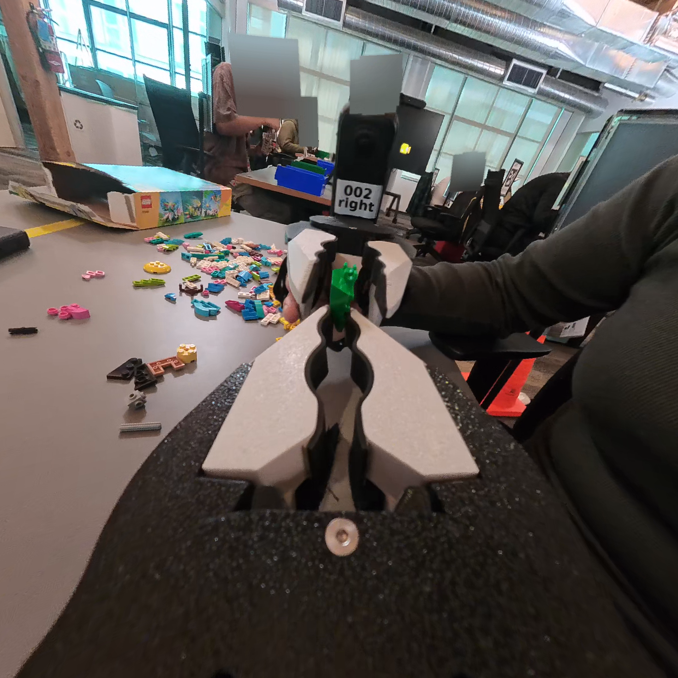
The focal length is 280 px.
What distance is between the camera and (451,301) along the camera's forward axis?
379 mm

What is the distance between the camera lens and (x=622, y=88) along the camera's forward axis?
439.3cm

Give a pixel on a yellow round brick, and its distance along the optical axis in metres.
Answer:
[186,353], 0.251 metres

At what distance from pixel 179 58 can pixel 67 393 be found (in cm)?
645.6

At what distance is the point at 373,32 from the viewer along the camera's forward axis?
4703mm

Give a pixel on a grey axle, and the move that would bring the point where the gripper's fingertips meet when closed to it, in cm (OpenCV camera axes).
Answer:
(140, 426), offset (-13.4, 7.4, 3.9)

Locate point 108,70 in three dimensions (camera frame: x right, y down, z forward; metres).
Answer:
(-3.460, -4.033, 4.278)

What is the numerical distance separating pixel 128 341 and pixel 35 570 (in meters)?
0.18

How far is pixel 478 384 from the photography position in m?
0.52

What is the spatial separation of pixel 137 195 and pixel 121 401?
409mm

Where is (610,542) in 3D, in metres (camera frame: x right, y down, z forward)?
(0.212, 0.159, 0.222)

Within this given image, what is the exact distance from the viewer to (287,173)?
1653 mm

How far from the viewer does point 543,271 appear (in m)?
0.34

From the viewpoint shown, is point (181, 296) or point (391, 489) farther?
point (181, 296)

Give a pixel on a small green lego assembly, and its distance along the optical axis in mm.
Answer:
(342, 293), 122 mm

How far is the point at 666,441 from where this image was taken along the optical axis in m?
0.19

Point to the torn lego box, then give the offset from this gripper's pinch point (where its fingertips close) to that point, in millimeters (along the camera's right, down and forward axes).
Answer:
(147, 198), offset (-322, -221, 324)

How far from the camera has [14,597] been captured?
12.0 centimetres

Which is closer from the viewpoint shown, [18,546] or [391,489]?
[391,489]

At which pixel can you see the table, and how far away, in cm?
[73, 403], 19.8 cm

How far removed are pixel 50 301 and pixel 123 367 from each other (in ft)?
0.44

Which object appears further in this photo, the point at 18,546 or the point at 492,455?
the point at 18,546

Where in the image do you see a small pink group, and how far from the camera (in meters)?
(69, 311), 0.266 meters
